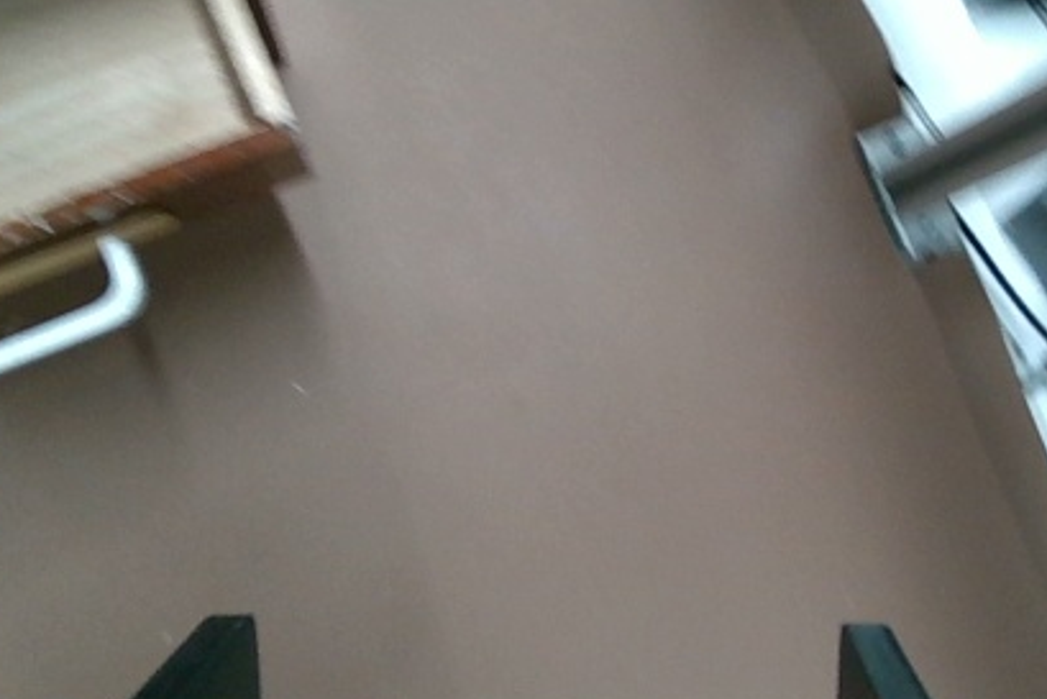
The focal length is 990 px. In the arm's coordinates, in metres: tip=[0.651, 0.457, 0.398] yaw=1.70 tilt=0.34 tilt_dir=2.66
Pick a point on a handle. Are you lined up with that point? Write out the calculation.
Handle: at (124, 295)
Where the gripper would land: (454, 513)
Error right in the picture ~ -0.140 m
Error up in the picture ~ 0.098 m
Picture right, in the arm's axes = (cos(yaw), sin(yaw)) = (cos(1.70), sin(1.70)) = (-0.129, 0.992)
Picture up, in the arm's axes = (-sin(yaw), cos(yaw)) = (-0.992, -0.129)
Move = error right * picture right + error up * picture up = -0.140 * (-0.129, 0.992) + 0.098 * (-0.992, -0.129) = (-0.079, -0.152) m
Target = tip + move = (0.651, 0.457) + (-0.079, -0.152) = (0.572, 0.305) m
Length of the move = sqrt((-0.079)**2 + (-0.152)**2) = 0.171 m
Lined up (within 0.02 m)? 0.171 >= 0.02, so no
